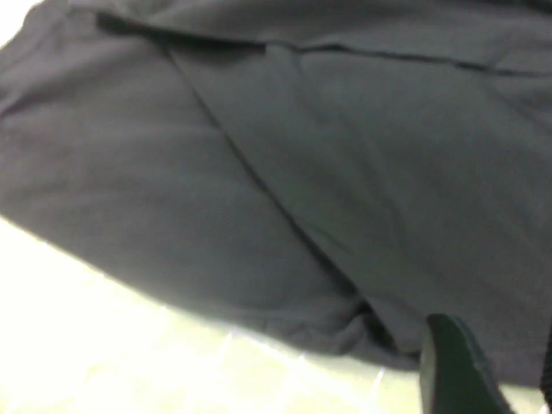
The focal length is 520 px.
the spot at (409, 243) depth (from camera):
13.8 in.
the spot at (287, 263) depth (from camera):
14.0 in.
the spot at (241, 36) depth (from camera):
16.5 in.
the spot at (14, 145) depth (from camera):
15.9 in.
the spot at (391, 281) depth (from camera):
13.5 in.
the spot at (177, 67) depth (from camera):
16.3 in.
